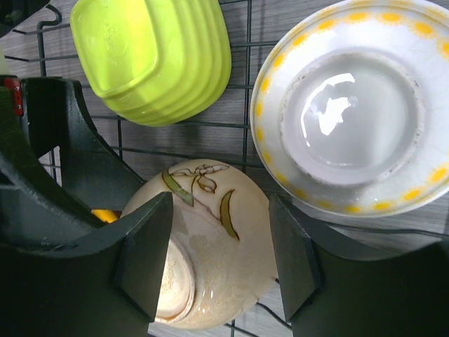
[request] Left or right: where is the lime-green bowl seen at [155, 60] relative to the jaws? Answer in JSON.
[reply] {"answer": "left"}
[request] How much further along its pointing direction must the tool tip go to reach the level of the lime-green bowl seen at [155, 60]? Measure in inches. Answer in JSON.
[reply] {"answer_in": 2.2}
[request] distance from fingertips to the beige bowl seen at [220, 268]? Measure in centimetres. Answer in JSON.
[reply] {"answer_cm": 3.5}
